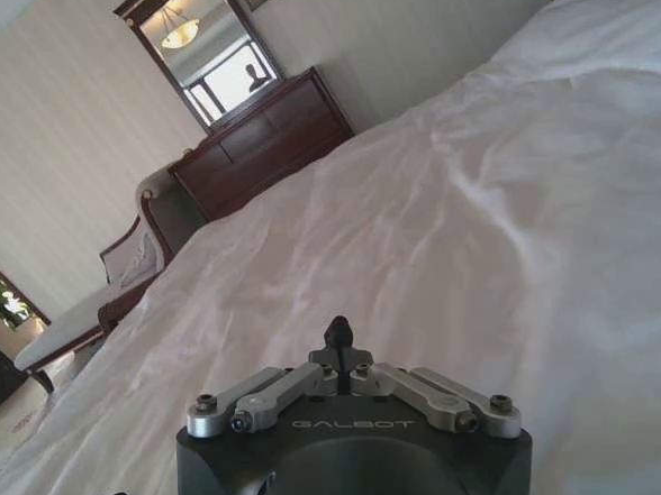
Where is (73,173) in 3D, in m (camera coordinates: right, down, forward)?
(-1.994, -0.576, 3.350)

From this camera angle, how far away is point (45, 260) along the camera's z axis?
3645mm

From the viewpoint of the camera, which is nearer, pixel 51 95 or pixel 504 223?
pixel 504 223

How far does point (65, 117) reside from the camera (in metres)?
3.187

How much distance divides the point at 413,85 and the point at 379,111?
280 mm

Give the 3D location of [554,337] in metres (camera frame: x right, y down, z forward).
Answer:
(0.151, 0.061, 0.299)

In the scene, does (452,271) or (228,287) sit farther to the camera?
(228,287)

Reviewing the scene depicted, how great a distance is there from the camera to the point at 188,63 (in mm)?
3007

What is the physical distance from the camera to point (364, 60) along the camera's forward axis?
118.33 inches

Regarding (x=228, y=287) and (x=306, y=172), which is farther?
(x=306, y=172)

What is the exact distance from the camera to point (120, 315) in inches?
62.14

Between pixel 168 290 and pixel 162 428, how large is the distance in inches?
23.25

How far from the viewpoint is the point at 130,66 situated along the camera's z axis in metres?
3.041

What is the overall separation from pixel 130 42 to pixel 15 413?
3020mm

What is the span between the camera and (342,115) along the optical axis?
8.835 ft

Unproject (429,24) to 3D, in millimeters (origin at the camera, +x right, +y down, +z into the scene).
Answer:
(647, -1456, 2904)

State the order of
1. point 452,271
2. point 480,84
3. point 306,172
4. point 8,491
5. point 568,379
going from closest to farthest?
point 568,379
point 452,271
point 8,491
point 480,84
point 306,172

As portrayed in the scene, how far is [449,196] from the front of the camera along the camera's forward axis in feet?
1.956

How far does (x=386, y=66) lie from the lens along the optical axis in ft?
9.898

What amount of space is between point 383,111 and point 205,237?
7.167 feet

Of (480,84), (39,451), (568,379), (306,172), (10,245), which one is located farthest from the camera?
(10,245)

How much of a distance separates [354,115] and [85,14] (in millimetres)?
1933

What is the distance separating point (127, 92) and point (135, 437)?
125.03 inches
